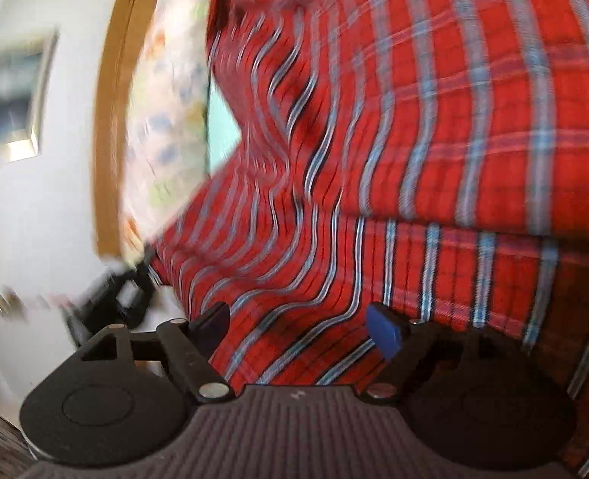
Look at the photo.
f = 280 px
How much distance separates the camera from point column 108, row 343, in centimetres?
7.3 cm
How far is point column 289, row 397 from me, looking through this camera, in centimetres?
5.6 cm
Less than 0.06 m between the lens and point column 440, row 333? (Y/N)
N
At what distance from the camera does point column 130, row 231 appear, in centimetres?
87.7 cm
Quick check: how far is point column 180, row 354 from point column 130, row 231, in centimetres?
97.3 cm
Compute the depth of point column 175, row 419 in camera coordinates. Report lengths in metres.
0.046 m
